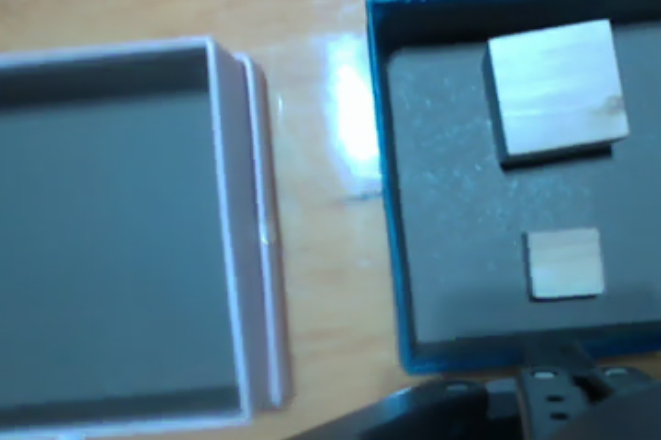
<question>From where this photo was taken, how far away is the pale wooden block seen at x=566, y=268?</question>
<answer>0.355 m from the camera.</answer>
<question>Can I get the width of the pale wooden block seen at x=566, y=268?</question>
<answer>roughly 0.031 m</answer>
